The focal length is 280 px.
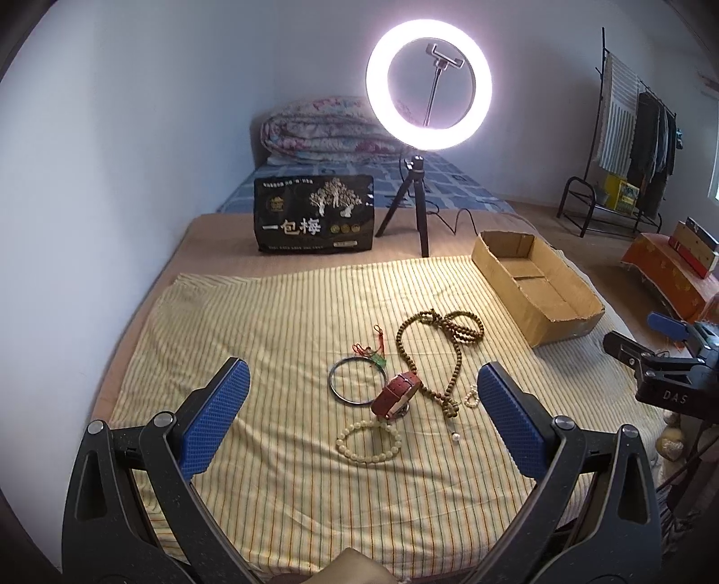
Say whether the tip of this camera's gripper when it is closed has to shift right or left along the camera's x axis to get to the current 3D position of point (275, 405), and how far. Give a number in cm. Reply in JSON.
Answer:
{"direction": "left", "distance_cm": 9.9}

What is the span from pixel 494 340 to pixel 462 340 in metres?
0.054

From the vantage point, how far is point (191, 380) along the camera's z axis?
298 millimetres

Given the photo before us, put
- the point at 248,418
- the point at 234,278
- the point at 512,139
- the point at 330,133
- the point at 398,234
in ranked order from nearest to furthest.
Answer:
the point at 248,418, the point at 234,278, the point at 398,234, the point at 330,133, the point at 512,139

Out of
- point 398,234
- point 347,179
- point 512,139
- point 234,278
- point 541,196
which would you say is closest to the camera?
point 234,278

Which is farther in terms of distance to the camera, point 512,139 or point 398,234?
point 512,139

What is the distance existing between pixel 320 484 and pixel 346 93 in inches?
69.16

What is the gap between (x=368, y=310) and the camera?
1.397ft

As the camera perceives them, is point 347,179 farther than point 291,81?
No

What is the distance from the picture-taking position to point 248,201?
848 mm

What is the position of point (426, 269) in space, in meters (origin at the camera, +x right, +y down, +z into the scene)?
(0.126, -0.027, 0.518)

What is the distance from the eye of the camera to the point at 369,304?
43.6 centimetres

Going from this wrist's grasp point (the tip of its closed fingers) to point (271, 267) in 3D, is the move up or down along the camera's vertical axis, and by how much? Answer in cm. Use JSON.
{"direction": "up", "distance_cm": 6.6}

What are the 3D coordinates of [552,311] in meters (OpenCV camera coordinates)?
(0.352, 0.052, 0.417)

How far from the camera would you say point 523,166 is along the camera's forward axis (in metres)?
1.758

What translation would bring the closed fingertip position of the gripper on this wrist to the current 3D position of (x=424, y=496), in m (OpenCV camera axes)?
(0.064, 0.178, 0.081)

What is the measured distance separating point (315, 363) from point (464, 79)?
1.924 m

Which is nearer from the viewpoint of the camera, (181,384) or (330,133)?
(181,384)

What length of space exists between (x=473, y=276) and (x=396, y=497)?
0.412 m

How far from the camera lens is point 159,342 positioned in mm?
335

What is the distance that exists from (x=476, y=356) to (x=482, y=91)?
19.08 inches

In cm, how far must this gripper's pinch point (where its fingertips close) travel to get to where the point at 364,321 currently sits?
27.6

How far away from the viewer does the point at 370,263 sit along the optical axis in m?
0.536

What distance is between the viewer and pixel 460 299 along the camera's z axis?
452mm

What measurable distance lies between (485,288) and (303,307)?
32.3cm

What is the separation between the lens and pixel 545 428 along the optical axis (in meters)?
0.060

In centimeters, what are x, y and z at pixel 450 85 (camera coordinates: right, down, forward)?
(58.5, -129.3, 139.7)
